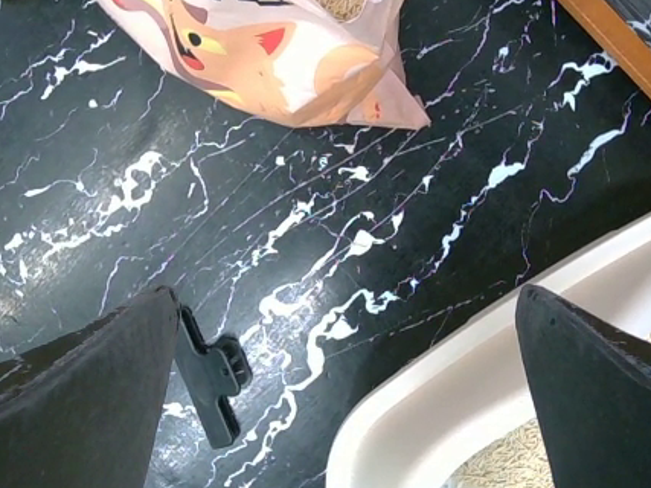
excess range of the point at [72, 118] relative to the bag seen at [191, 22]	14.1 centimetres.
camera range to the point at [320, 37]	25.8 centimetres.
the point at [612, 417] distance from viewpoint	9.4 centimetres.
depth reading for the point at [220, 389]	41.1 centimetres.
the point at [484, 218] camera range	41.3 centimetres.
